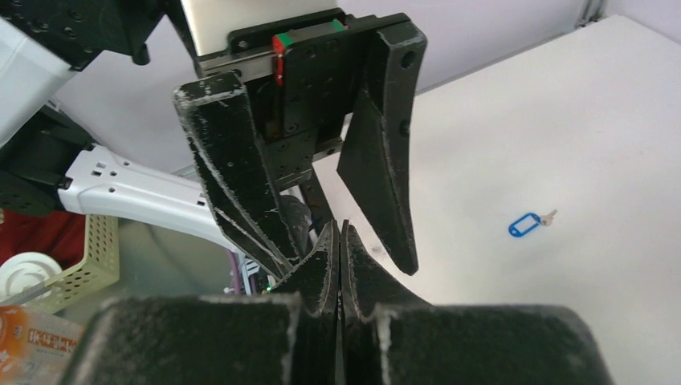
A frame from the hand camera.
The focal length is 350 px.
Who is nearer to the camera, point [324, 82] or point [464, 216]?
point [324, 82]

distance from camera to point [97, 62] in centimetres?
50.3

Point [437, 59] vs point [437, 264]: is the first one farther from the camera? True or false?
true

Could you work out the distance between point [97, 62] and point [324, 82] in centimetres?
52.2

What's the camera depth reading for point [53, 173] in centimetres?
33.5

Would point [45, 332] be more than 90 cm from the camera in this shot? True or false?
false

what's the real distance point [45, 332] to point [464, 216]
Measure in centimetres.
58.3

